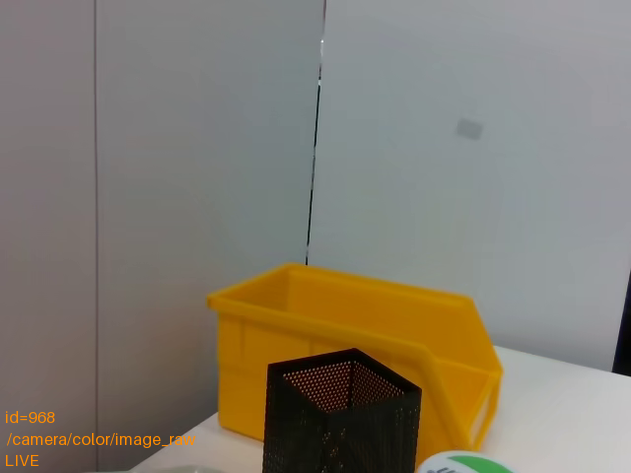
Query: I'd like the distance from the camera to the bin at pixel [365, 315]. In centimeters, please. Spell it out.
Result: Fifty-six centimetres.
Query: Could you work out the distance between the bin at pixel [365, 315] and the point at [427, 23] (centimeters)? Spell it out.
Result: Thirty-eight centimetres.
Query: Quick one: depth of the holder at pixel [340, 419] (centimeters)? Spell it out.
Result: Thirty-three centimetres.
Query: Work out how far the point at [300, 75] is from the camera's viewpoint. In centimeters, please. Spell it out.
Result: Seventy-three centimetres.
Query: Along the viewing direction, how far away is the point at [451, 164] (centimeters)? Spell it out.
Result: Seventy-five centimetres.
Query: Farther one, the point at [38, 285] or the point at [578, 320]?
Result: The point at [578, 320].
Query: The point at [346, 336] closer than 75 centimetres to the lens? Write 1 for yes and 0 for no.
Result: 1
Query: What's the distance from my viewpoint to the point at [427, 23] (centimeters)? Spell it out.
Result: Seventy-three centimetres.
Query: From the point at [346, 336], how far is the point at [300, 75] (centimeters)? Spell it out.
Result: Forty-one centimetres.
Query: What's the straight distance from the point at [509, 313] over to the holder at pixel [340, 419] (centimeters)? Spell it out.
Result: Forty-nine centimetres.
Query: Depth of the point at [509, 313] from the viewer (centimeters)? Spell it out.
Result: Seventy-six centimetres.
